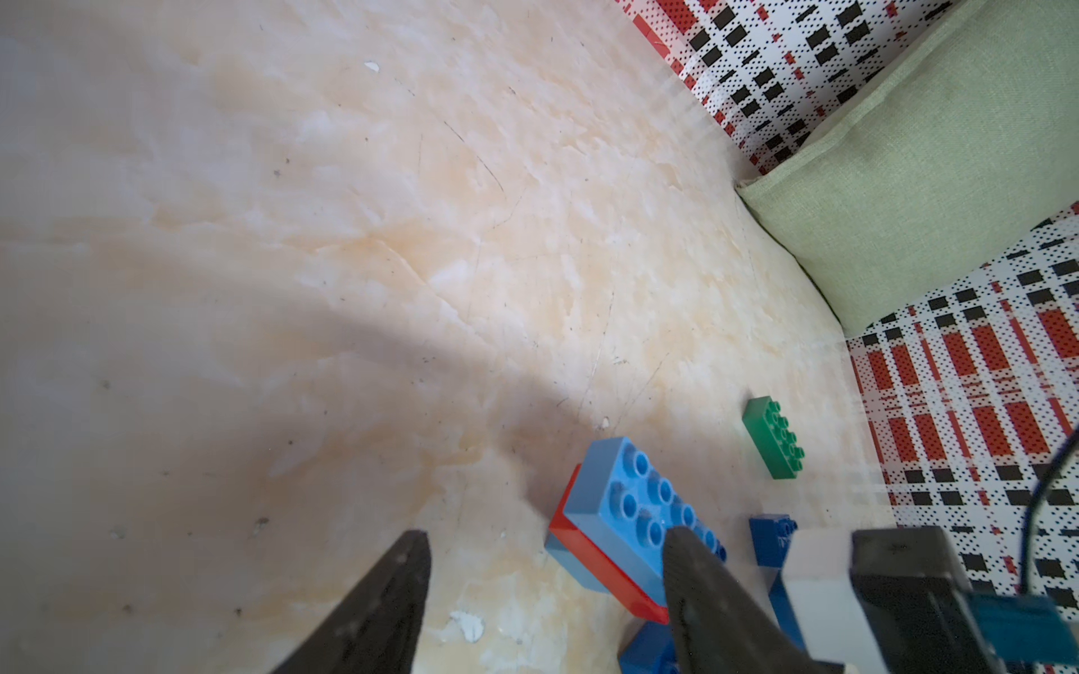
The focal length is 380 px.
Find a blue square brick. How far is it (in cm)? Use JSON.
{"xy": [624, 504], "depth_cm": 14.3}
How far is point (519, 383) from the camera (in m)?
0.198
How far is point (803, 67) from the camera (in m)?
0.524
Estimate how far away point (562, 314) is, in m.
0.232
